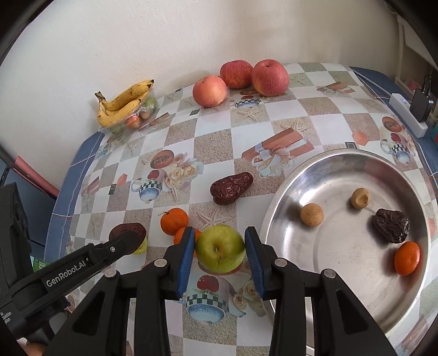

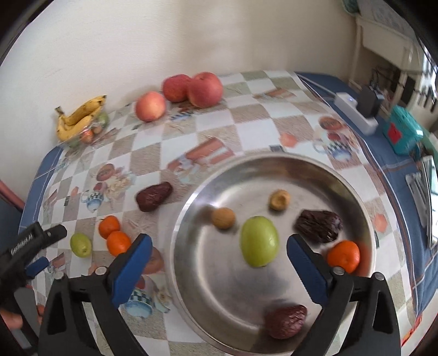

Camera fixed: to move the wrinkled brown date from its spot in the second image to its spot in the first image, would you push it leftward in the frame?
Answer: no
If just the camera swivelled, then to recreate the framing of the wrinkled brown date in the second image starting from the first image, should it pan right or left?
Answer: right
